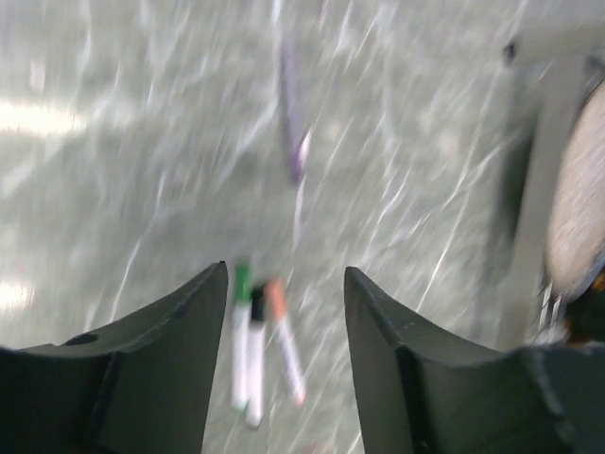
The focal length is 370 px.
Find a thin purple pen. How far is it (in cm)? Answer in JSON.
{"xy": [299, 137], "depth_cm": 29.4}
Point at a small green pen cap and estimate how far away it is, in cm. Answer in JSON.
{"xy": [242, 269], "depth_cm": 28.6}
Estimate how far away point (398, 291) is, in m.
0.38
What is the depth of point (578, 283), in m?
0.49
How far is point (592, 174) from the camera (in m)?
0.46
